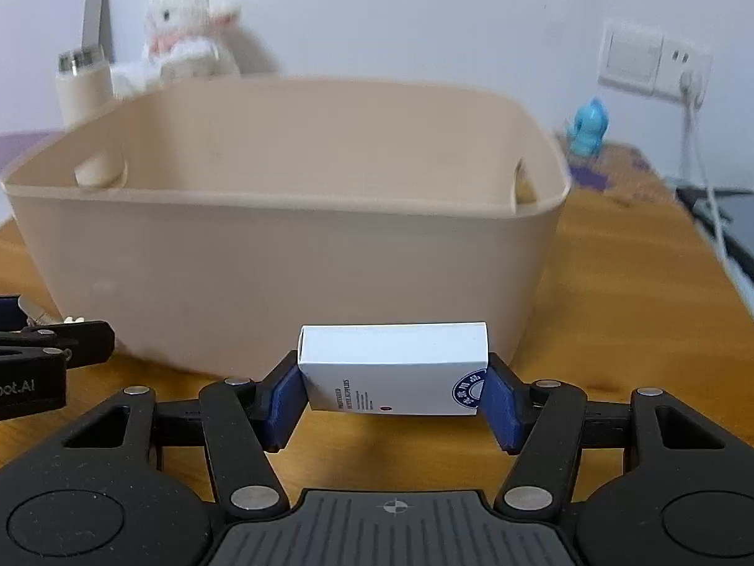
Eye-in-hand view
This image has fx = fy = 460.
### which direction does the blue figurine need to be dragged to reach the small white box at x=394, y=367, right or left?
Left.

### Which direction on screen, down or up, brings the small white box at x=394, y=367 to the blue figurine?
Up.

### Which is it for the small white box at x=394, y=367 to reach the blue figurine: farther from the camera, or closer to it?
Farther.

